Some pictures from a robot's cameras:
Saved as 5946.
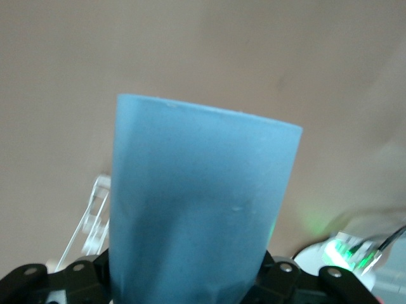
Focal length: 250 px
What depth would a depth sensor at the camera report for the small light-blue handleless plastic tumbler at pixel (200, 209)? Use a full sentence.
The camera sees the small light-blue handleless plastic tumbler at pixel (200, 209) at a depth of 8.4cm.
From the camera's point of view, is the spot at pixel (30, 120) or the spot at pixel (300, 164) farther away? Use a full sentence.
Between the spot at pixel (30, 120) and the spot at pixel (300, 164), the one that lies farther from the camera is the spot at pixel (300, 164).
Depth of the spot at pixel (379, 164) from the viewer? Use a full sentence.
The spot at pixel (379, 164) sits 55.0cm from the camera.
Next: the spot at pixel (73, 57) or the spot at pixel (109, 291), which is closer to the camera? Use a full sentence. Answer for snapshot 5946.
Comparing how far the spot at pixel (73, 57) and the spot at pixel (109, 291) are from the camera, the nearer is the spot at pixel (109, 291).
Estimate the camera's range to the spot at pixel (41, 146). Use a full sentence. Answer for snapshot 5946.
Looking through the camera, the spot at pixel (41, 146) is about 46.1cm away.
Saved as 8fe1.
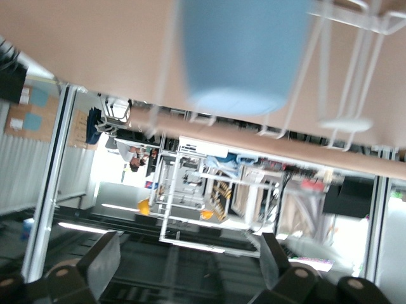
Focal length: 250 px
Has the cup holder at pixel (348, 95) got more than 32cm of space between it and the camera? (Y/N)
Y
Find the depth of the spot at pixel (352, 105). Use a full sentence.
The spot at pixel (352, 105) has a depth from the camera of 53.2cm.
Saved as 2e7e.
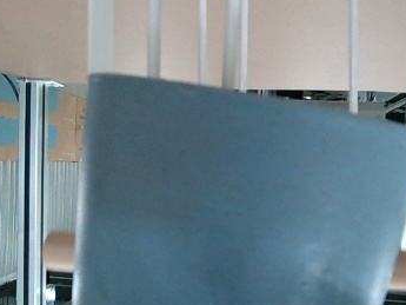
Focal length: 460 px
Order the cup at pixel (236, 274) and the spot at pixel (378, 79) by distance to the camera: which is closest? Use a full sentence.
Between the cup at pixel (236, 274) and the spot at pixel (378, 79), the lens is nearest to the cup at pixel (236, 274).
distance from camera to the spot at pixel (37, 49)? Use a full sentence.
The camera depth at the spot at pixel (37, 49) is 62.5cm.
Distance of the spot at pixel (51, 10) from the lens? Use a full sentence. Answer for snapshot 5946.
The distance between the lens and the spot at pixel (51, 10) is 37.3cm.
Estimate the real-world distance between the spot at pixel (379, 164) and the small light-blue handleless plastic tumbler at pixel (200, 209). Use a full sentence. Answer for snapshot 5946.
The 3D distance between the spot at pixel (379, 164) and the small light-blue handleless plastic tumbler at pixel (200, 209) comes to 61.0cm.
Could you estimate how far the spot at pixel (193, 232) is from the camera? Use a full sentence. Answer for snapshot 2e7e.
Measured from the camera, the spot at pixel (193, 232) is 8.0cm away.
